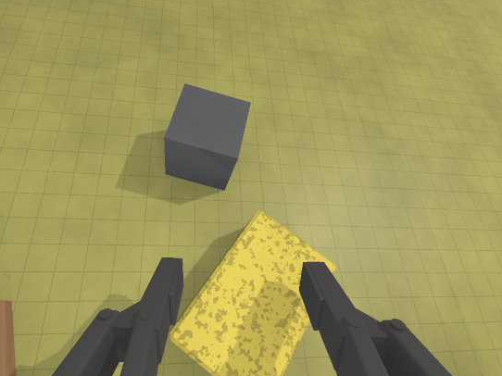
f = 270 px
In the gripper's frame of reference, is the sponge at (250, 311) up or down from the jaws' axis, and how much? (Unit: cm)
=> 1.9cm down
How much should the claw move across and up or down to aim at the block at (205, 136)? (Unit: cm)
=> 2.2cm left; 6.2cm up
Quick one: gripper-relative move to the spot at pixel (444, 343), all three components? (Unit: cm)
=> 14.1cm right; 7.1cm down; 2.5cm forward
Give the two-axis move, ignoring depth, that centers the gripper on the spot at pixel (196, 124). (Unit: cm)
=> 2.7cm left; 6.9cm up
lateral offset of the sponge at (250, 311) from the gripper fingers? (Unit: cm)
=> 0.5cm right
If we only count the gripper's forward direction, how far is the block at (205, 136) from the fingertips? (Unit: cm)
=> About 5.2cm
